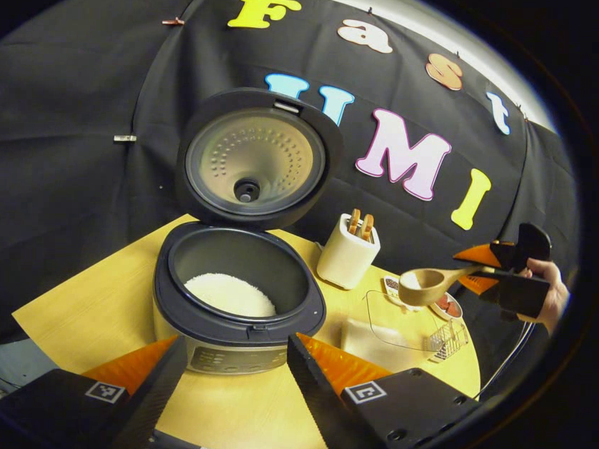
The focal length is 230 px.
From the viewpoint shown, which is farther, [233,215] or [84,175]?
[84,175]

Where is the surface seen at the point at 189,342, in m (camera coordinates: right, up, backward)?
(-0.100, -0.133, -0.175)

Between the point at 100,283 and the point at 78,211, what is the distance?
0.533 meters

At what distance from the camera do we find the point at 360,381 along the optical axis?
0.082 m

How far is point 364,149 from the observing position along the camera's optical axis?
78.4cm

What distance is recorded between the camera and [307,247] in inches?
30.24

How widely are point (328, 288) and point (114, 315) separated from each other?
1.648ft

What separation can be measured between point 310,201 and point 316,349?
28.3cm

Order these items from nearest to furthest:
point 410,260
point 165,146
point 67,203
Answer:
point 67,203
point 165,146
point 410,260

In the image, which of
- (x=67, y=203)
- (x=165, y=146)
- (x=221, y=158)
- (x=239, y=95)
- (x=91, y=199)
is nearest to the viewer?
(x=239, y=95)

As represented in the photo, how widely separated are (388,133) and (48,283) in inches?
56.84

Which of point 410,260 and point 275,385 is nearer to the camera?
point 275,385

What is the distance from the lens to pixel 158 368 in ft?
0.250

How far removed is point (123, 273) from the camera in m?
0.342

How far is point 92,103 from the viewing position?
0.417 meters

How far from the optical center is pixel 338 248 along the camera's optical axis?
1.894 ft

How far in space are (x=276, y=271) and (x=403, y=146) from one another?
72.5cm

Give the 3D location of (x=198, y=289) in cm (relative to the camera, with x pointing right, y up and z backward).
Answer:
(-15.8, -12.0, -32.7)

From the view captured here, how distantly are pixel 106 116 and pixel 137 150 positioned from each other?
0.754 ft

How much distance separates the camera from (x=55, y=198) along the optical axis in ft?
1.357

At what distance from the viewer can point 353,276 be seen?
1.930 ft

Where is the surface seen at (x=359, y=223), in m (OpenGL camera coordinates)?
(0.187, 0.004, -0.690)

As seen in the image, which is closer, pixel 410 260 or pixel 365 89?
pixel 365 89
